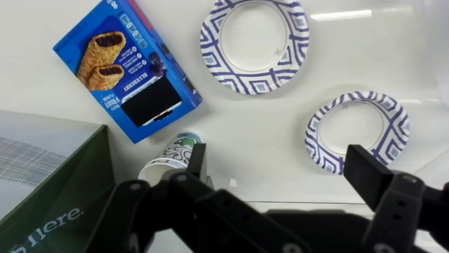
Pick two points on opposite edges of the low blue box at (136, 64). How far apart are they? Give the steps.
Real span ≈ 14.8 cm
Endpoints: (96, 99), (163, 42)
Span in the image = √((163 − 96)² + (99 − 42)²) = 88 px
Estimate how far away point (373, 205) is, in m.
0.133
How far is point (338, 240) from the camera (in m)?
0.082
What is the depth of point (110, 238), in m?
0.081
